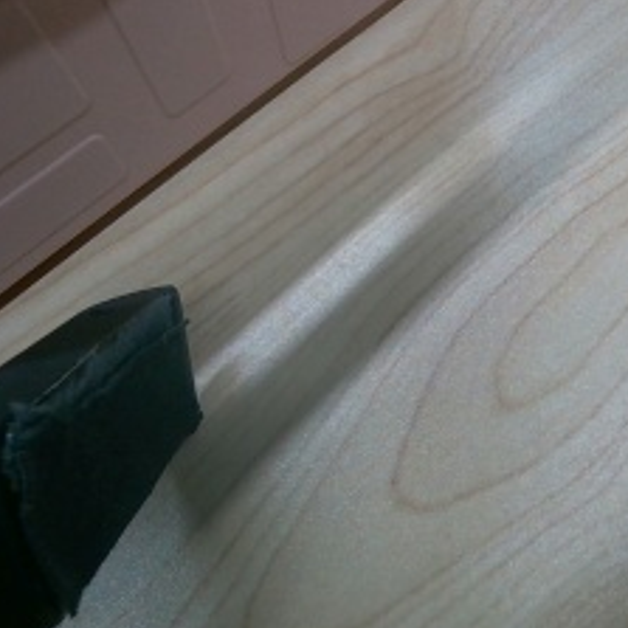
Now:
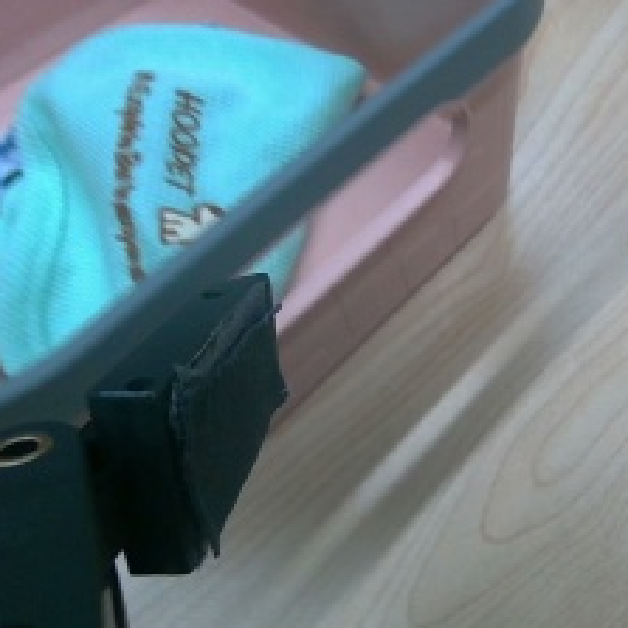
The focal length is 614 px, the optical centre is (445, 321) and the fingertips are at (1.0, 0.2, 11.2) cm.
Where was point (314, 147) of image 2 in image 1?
out of view
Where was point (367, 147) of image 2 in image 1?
out of view
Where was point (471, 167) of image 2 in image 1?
out of view
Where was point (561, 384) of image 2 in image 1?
[552, 231]
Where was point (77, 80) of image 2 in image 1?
out of view
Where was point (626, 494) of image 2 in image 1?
out of view
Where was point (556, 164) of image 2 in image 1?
out of view
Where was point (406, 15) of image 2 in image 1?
out of view
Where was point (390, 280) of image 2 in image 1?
[252, 35]
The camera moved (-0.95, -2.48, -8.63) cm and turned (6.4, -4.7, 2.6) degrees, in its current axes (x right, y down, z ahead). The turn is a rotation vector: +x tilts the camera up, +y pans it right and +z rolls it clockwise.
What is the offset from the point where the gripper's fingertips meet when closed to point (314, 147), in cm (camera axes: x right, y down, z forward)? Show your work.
Same point in image 1: out of view, so can't triangulate
Depth by eye ≈ 12.9 cm
Right of the camera = (x - centre x) * depth / focal length = (314 - 445) * 12.9 / 614 = -2.8 cm
Down from the camera = (y - centre y) * depth / focal length = (147 - 321) * 12.9 / 614 = -3.7 cm
Offset = (right, down, depth) - fingertips = (-2.8, -3.7, 12.9) - (1.0, 0.2, 11.2) = (-3.8, -3.9, 1.7) cm
Is that point where the fingertips would close? no
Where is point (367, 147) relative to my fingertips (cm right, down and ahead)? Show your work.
Same point in image 1: out of view, so can't triangulate
Depth by eye ≈ 13.7 cm
Right of the camera = (x - centre x) * depth / focal length = (367 - 445) * 13.7 / 614 = -1.7 cm
Down from the camera = (y - centre y) * depth / focal length = (147 - 321) * 13.7 / 614 = -3.9 cm
Offset = (right, down, depth) - fingertips = (-1.7, -3.9, 13.7) - (1.0, 0.2, 11.2) = (-2.7, -4.1, 2.5) cm
Is that point where the fingertips would close? no
